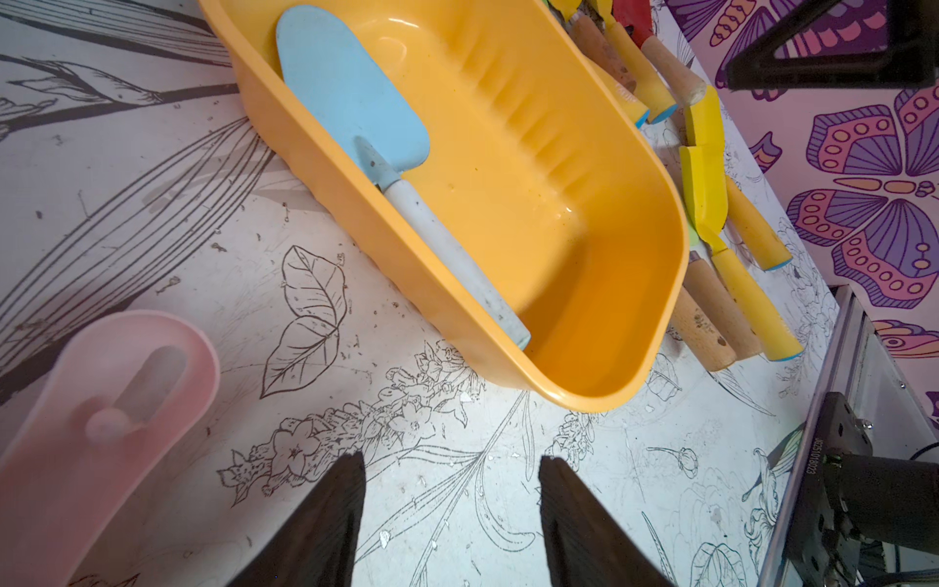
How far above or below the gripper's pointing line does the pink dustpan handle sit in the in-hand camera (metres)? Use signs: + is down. -0.006
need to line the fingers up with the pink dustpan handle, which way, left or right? left
